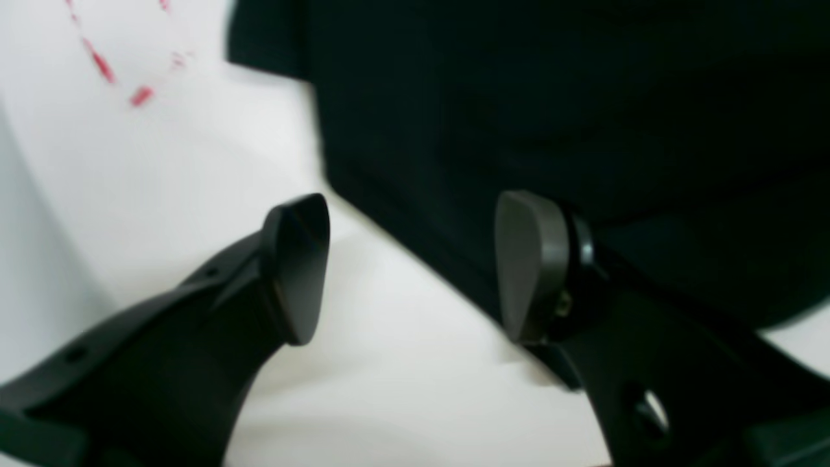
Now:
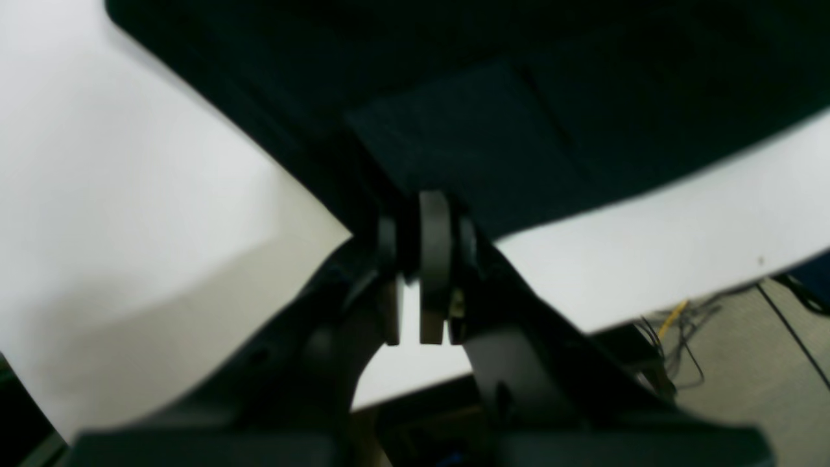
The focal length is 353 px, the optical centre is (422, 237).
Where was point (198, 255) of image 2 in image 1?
[367, 357]
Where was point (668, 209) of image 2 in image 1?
[829, 349]
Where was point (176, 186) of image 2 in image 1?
[351, 306]
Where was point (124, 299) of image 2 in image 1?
[304, 384]
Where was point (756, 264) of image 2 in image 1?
out of view
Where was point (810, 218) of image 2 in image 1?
out of view
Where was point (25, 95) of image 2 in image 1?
[237, 237]
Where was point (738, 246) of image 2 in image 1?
out of view
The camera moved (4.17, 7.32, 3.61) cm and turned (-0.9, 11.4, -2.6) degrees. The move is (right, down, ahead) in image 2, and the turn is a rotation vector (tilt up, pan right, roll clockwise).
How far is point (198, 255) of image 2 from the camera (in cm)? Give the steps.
In image 1: (367, 357)
Lens distortion: small
Without the rotation = (367, 357) rotated by (0.9, -11.4, 2.6) degrees = (287, 353)
Disparity in y = 353 - 255 = 98 px
Pixels from centre = 353 - 237 = 116 px
Depth = (focal length * move down - pixels from centre * move ahead) / disparity = (353 * 7.32 - 116 * 3.61) / 98 = (2583.96 - 418.76) / 98 = 2165.2 / 98 = 22.1 cm
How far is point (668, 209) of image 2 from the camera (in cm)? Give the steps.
In image 1: (829, 349)
Lens distortion: too large to triangulate
Estimated depth ~ 16.9 cm
